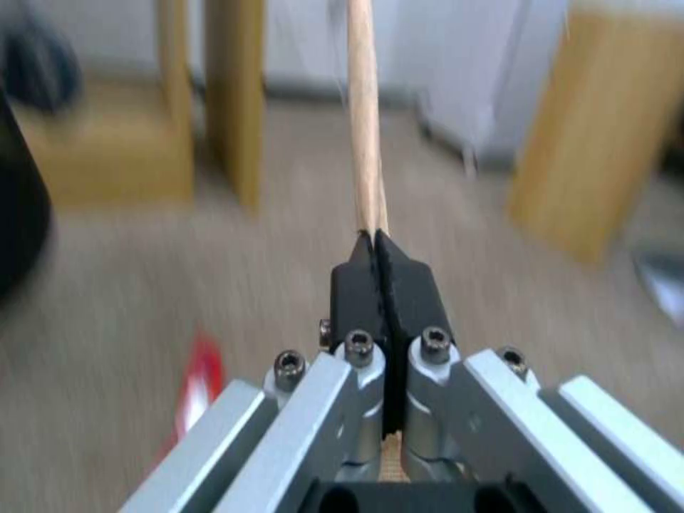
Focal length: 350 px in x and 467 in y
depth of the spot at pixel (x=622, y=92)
Approx. 73.0 cm.
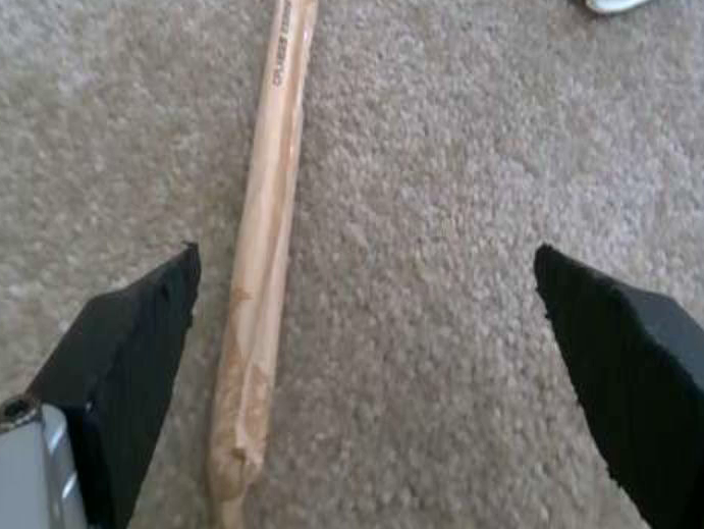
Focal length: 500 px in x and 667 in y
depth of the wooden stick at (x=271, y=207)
Approx. 15.0 cm.
